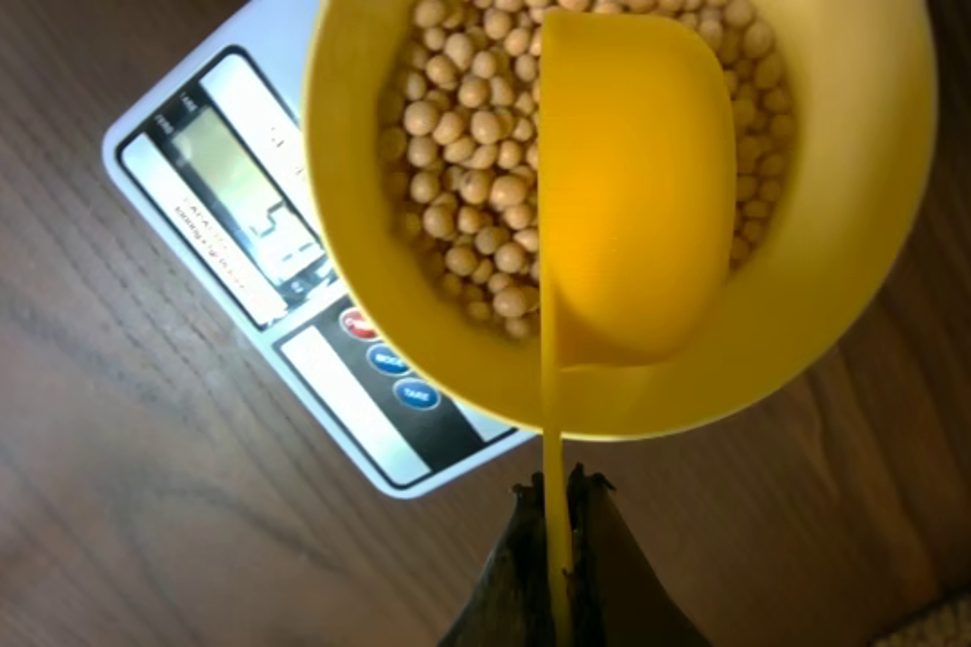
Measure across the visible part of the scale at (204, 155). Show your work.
Physical size ≈ 15.4 cm
Edge pixels: (195, 51), (416, 495)
Apparent size = √((416 − 195)² + (495 − 51)²) = 496 px
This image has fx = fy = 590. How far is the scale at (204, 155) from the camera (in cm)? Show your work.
Distance from the camera = focal length × physical size / apparent size = 590 × 15.4 / 496 = 18.3 cm
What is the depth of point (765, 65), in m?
0.155
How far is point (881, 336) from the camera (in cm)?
21.1
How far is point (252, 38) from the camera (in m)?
0.158
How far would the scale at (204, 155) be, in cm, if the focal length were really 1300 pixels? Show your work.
Distance from the camera = focal length × physical size / apparent size = 1300 × 15.4 / 496 = 40.4 cm
